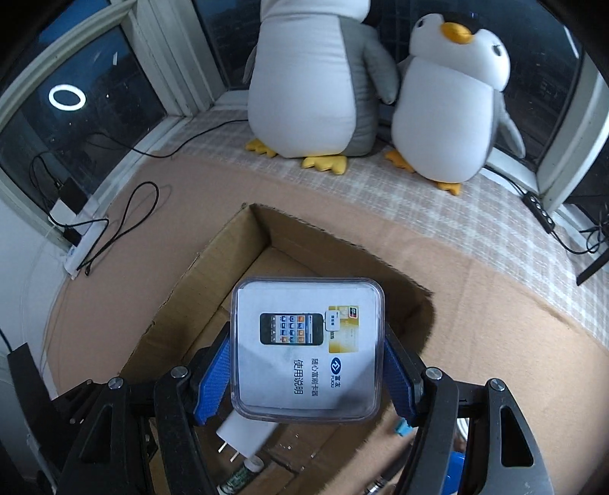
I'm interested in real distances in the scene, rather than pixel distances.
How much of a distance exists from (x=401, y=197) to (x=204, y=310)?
243 mm

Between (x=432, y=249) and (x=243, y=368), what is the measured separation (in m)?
0.206

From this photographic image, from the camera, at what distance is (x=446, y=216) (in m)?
0.231

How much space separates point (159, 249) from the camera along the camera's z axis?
267mm

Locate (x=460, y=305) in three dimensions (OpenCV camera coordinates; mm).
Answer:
(147, 39, 187)

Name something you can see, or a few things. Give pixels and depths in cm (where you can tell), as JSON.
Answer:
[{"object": "clear square plastic case", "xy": [307, 348]}, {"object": "brown cardboard box", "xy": [266, 232], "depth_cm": 22.5}]

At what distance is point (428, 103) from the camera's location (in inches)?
6.64

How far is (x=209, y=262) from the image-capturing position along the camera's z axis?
0.185m

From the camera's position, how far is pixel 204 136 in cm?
37.5

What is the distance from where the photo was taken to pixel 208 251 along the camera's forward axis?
17.9 cm

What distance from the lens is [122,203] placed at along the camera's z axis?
0.334 metres

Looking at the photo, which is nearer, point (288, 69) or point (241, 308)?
point (241, 308)

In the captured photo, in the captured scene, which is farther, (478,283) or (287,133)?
(287,133)

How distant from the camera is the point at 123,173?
1.194 ft

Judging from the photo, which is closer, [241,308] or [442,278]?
[241,308]

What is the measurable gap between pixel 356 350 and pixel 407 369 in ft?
0.084

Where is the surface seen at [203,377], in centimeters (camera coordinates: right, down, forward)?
(-3.7, 4.1, 7.2)

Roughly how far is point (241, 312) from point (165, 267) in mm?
208
